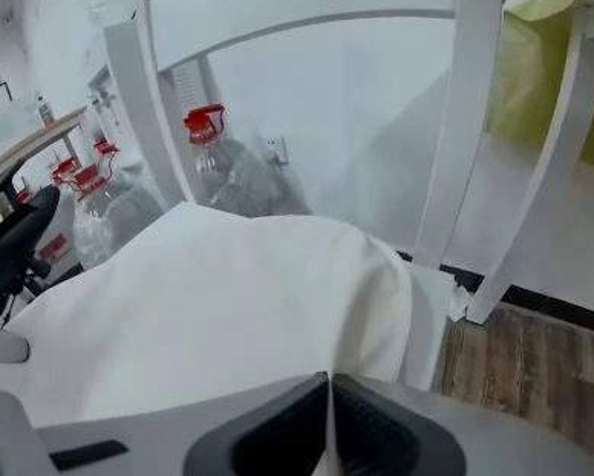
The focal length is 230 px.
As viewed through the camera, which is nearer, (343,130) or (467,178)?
(467,178)

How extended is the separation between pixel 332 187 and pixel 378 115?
265mm

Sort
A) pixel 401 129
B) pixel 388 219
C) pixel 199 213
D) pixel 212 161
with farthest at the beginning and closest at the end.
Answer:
1. pixel 388 219
2. pixel 212 161
3. pixel 401 129
4. pixel 199 213

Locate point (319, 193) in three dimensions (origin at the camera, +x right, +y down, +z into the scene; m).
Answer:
(0.072, -0.148, 0.770)

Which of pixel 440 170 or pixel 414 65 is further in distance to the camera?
pixel 414 65

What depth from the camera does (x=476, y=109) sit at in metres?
0.114

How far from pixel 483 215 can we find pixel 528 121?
10.54 inches

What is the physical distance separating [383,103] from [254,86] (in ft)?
1.245

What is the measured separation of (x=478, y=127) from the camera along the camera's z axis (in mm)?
119

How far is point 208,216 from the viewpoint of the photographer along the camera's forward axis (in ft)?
1.085

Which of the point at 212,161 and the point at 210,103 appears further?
the point at 210,103

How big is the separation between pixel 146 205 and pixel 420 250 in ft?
2.079

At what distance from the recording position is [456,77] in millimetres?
114

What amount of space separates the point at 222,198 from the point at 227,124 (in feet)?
1.153

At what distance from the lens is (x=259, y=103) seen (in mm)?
673

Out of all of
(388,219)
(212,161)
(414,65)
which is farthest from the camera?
(388,219)

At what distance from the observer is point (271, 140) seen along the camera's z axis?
73.4cm

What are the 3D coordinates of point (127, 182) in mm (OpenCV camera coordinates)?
(-448, -153, 563)

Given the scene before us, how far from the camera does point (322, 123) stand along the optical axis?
612 mm

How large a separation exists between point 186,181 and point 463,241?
2.295 ft

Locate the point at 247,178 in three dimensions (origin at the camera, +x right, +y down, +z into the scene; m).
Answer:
(-0.133, -0.159, 0.623)

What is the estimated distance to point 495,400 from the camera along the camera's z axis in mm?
432

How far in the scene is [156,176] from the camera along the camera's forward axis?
68.6 cm
